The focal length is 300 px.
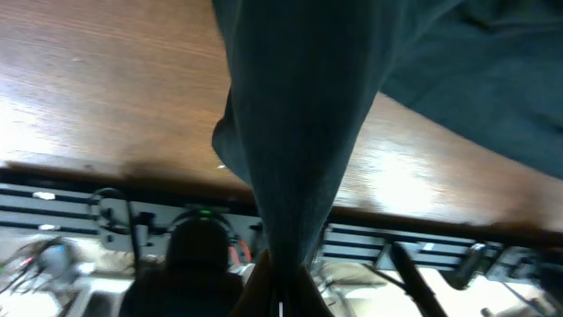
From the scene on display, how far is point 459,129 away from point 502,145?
0.213ft

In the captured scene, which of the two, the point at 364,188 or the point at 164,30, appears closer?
the point at 164,30

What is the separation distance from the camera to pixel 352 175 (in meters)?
0.34

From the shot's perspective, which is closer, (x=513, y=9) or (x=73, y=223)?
(x=513, y=9)

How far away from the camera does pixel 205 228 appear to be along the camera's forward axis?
277 mm

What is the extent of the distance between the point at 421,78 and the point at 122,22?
10.78 inches

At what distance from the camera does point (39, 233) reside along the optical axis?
30.0 centimetres

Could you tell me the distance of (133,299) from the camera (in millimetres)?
198

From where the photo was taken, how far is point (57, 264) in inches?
13.10

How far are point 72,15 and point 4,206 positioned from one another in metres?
0.19

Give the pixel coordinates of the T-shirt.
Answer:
(301,129)

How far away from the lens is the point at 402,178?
0.35 meters

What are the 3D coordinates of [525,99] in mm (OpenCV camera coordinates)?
(262, -64, 316)

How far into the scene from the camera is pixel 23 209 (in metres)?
0.29

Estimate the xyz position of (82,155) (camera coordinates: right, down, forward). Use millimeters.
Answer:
(-191, -3, 286)

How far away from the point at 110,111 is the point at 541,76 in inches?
16.80

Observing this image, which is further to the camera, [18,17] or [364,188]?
[364,188]

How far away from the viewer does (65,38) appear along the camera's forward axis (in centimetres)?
23.6
